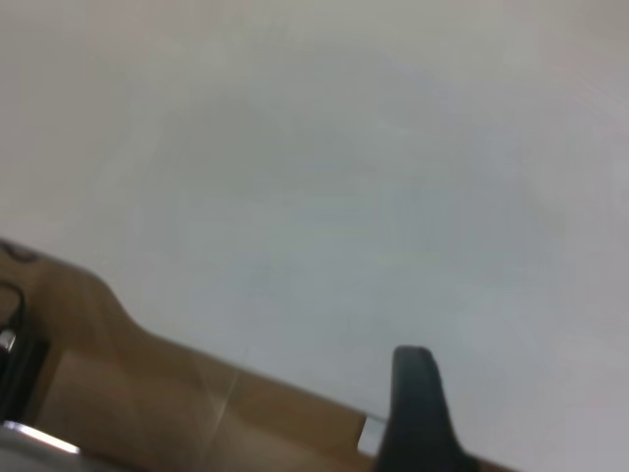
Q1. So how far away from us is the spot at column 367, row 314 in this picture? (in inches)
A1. That's 16.1in.

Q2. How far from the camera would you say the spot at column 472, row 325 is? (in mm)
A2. 409mm from the camera.

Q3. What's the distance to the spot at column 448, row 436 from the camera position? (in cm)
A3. Maybe 9.3cm.

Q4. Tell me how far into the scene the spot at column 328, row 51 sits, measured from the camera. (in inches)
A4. Maybe 18.6in.

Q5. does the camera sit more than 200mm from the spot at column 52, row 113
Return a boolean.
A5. True

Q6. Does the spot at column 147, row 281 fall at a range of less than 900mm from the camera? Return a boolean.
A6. True

